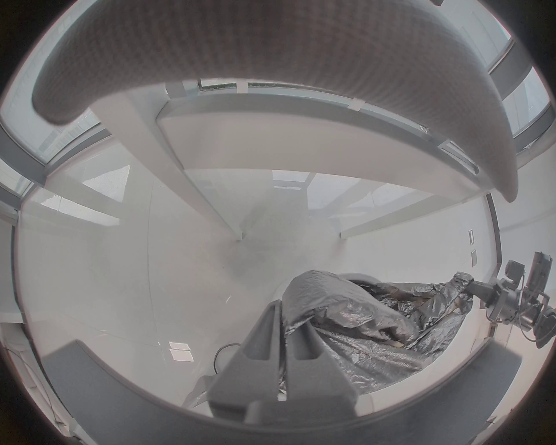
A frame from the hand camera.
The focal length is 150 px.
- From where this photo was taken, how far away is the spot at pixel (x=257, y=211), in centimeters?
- approximately 43.7 centimeters
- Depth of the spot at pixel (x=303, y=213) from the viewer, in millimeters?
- approximately 456 millimeters
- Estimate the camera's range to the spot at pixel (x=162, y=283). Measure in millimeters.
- approximately 345 millimeters
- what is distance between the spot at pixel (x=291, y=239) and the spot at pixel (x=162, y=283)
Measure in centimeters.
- approximately 39.9 centimeters
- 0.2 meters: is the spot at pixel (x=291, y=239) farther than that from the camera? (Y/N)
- Y
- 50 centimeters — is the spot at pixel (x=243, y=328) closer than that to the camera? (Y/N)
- Y
